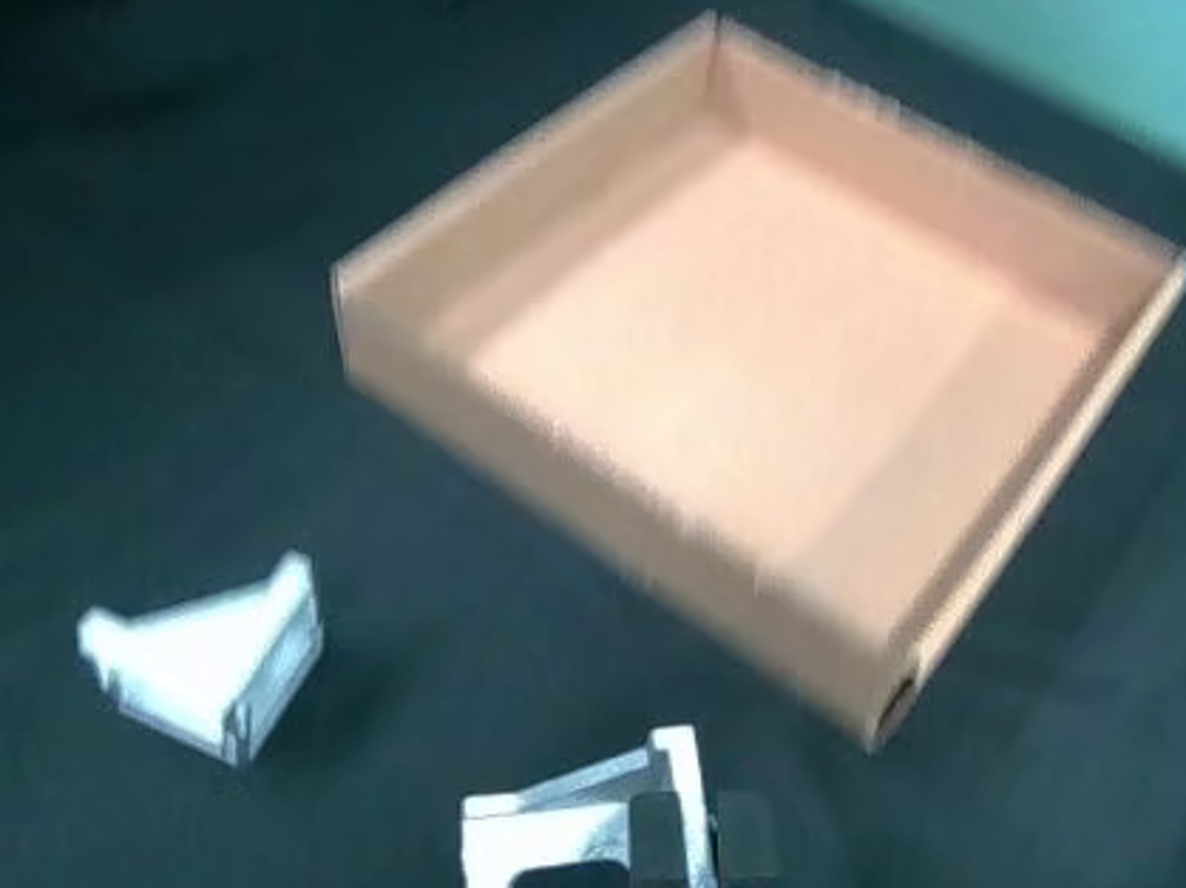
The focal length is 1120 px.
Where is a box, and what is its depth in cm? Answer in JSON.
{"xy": [758, 327], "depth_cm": 39.0}
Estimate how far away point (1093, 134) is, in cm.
48.9
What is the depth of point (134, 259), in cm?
37.9
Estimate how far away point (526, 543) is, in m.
0.327
